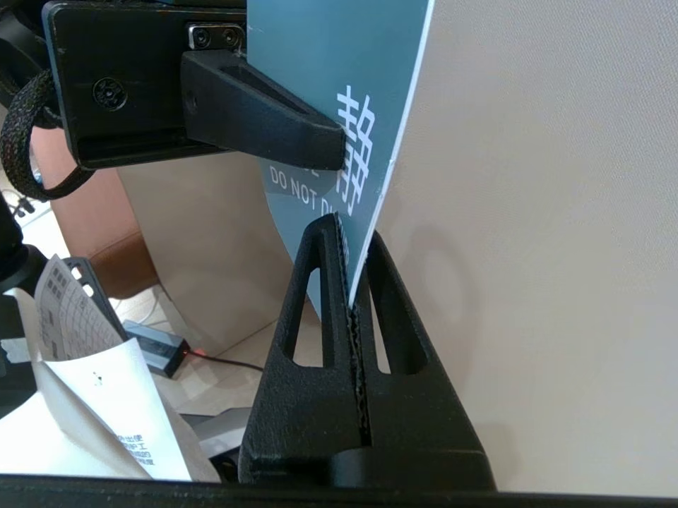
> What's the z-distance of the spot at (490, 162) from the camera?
34.7 cm
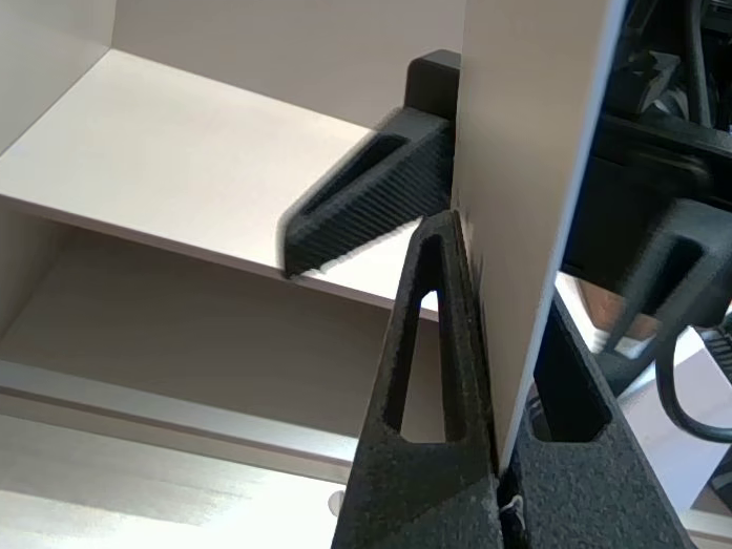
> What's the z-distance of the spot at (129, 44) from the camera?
109.0 cm
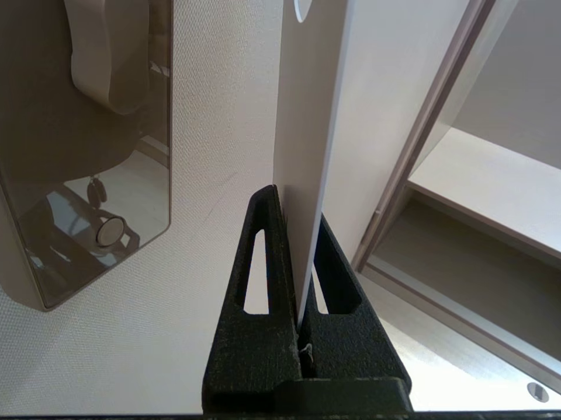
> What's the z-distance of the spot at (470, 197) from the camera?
105.8 cm
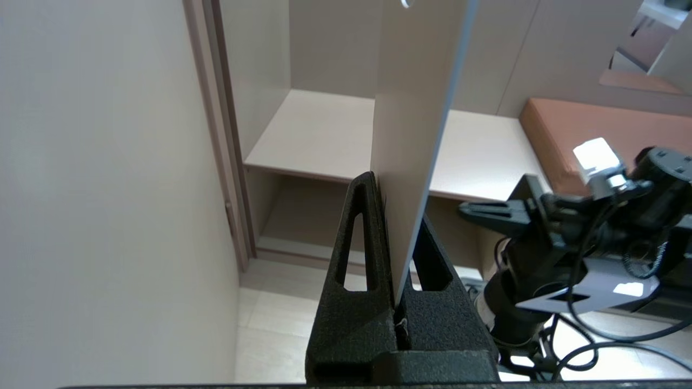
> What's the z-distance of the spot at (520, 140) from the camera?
111.9 cm
